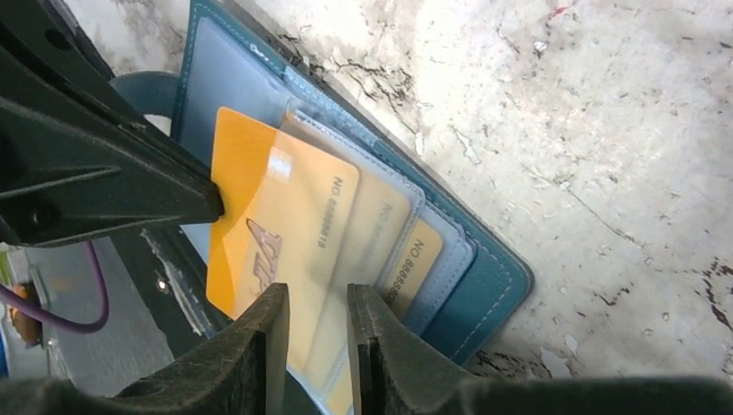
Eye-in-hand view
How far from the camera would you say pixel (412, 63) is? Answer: Its depth is about 13.5 centimeters.
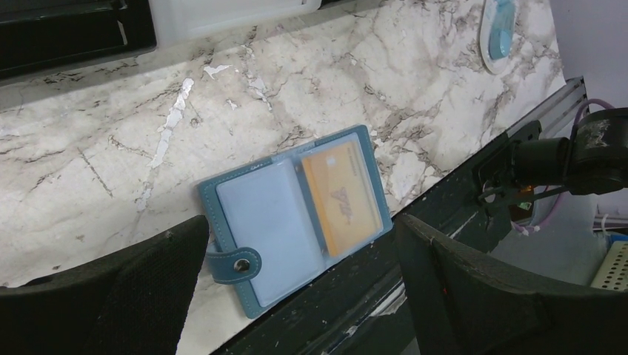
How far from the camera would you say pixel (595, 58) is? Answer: Its depth is about 56.7 centimeters.
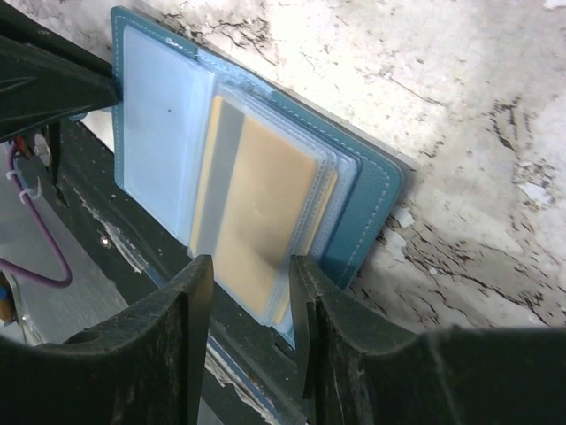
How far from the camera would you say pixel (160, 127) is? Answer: Its depth is about 18.8 centimeters.
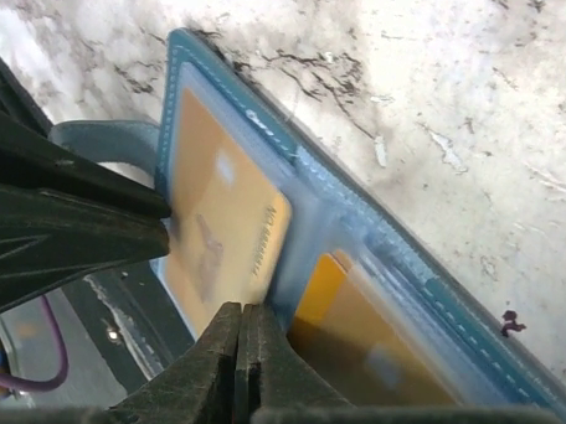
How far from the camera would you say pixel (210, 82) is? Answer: Its depth is about 14.3 centimeters.
